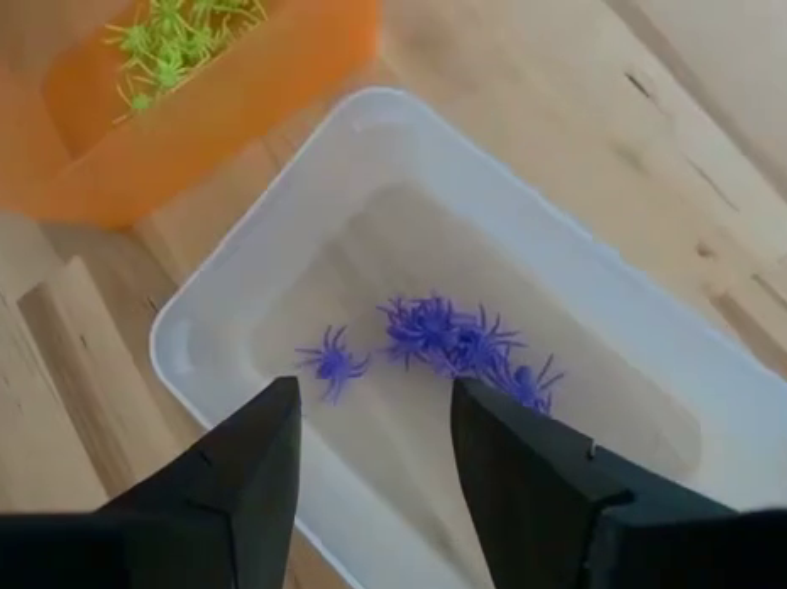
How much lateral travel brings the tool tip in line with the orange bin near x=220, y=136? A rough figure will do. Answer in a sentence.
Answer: It's 6 centimetres left.
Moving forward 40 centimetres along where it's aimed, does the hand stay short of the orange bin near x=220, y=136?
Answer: nope
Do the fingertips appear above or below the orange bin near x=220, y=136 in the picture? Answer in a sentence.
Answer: In the picture, the fingertips are below the orange bin near x=220, y=136.
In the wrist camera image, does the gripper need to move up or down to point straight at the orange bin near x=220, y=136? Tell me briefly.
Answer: Direction: up.
